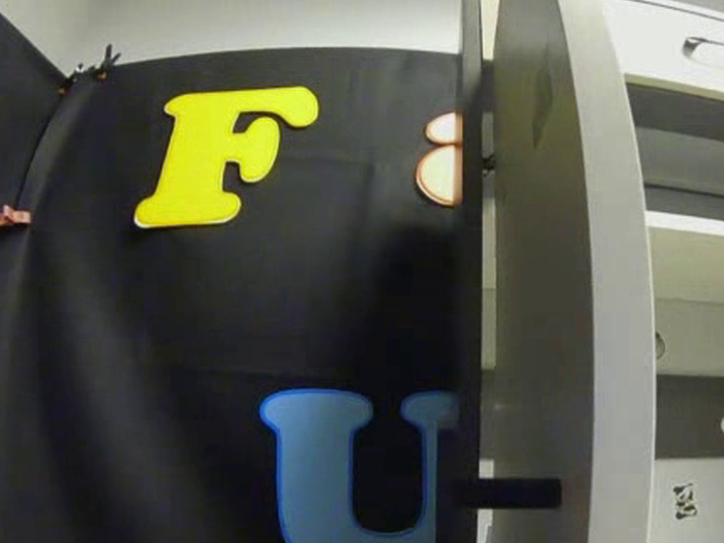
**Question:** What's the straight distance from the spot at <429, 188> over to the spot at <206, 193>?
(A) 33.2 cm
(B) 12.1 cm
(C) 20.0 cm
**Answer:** A

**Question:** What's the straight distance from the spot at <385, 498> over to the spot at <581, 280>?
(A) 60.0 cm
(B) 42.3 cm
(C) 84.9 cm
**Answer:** A

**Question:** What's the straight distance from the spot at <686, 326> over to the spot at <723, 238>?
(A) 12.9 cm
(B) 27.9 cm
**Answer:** B

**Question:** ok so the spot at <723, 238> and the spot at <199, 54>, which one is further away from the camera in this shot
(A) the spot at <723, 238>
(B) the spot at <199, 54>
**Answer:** B

